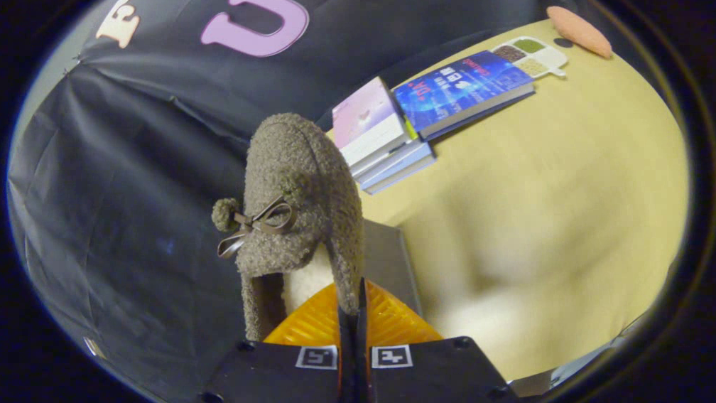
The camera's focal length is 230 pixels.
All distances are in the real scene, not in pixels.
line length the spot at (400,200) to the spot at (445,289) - 21 cm
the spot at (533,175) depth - 28 cm
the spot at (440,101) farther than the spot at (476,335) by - 12 cm
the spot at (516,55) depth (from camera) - 32 cm
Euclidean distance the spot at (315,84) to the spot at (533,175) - 74 cm
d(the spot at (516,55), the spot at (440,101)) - 26 cm
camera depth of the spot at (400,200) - 44 cm
